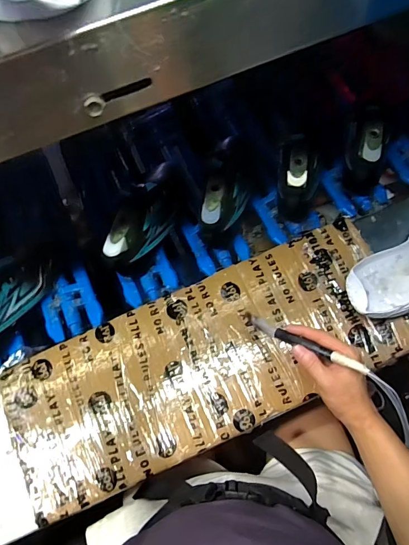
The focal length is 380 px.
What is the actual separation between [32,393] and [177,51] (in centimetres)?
64.3

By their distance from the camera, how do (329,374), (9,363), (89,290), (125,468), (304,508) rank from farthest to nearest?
1. (89,290)
2. (9,363)
3. (125,468)
4. (329,374)
5. (304,508)

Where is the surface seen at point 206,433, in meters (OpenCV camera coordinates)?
(0.003, 0.232, 0.513)

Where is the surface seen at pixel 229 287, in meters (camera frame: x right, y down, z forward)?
(0.040, 0.028, 0.605)

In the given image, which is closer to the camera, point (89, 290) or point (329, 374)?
point (329, 374)

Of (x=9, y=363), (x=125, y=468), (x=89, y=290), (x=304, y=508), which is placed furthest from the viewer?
(x=89, y=290)

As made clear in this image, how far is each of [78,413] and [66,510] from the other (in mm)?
129

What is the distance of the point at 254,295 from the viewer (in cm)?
60.0

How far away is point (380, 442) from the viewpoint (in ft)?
1.36

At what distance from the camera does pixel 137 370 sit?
55.8 centimetres

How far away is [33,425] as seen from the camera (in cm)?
53.5

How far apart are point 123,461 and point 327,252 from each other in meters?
0.45

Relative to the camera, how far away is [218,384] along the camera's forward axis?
54.2 centimetres

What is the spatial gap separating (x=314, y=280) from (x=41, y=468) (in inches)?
19.27

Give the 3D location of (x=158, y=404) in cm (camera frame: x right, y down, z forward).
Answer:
(-6.8, 19.6, 53.6)

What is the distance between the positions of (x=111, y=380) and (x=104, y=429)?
0.07 m

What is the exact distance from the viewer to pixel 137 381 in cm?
55.1

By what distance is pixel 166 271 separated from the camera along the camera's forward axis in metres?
0.68

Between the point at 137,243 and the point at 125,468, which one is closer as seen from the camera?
the point at 125,468

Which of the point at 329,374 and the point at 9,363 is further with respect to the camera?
the point at 9,363

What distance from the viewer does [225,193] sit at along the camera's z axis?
63.3cm

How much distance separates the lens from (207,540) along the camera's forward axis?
0.909ft
